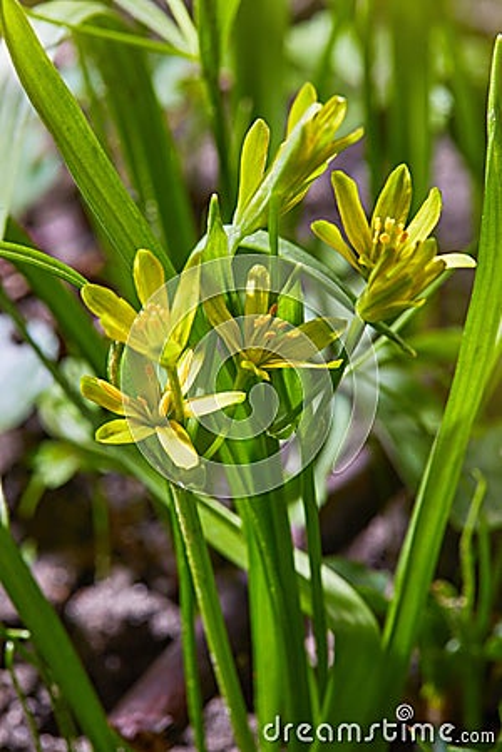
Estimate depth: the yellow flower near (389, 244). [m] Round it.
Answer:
0.29 meters
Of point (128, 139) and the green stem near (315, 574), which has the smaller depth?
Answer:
the green stem near (315, 574)
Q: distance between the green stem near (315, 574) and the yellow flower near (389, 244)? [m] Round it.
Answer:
0.07 meters
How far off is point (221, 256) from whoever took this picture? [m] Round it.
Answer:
0.29 meters
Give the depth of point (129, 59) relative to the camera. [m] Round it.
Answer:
0.44 meters
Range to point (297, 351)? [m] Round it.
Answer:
0.28 meters
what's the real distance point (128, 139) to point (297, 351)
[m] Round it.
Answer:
0.20 meters
